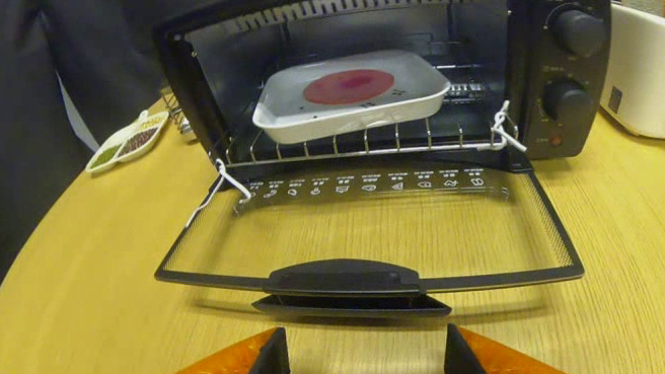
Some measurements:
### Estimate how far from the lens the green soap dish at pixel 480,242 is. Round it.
The camera can't see the green soap dish from here.

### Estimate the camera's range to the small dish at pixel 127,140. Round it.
Roughly 44 centimeters.

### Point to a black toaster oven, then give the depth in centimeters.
555,68, 16 centimeters

